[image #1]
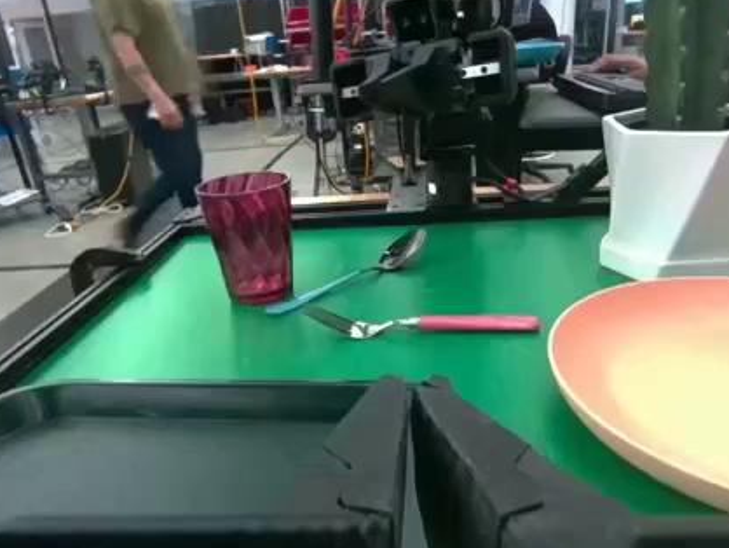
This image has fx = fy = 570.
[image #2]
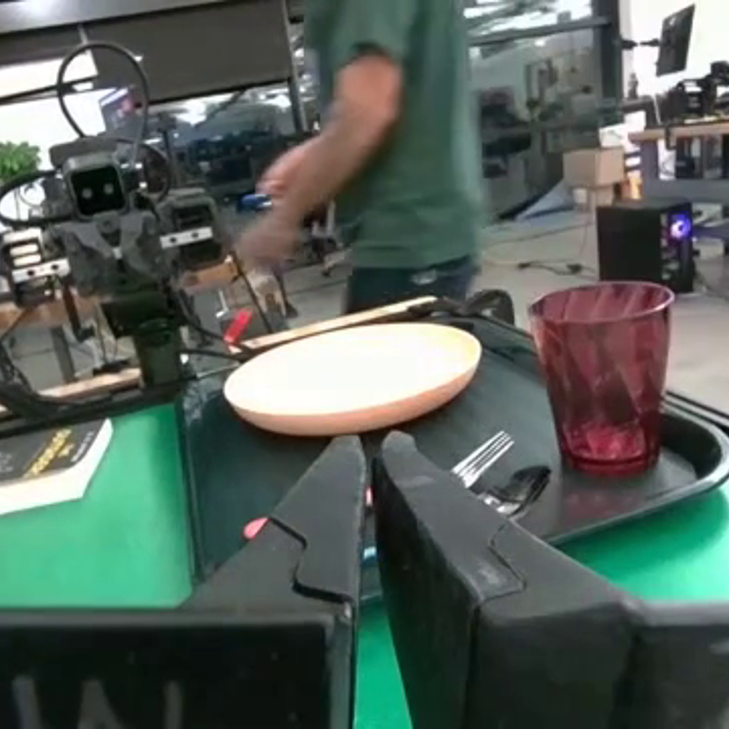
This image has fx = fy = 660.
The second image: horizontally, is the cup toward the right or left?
Right.
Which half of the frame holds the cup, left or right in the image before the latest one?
Left.
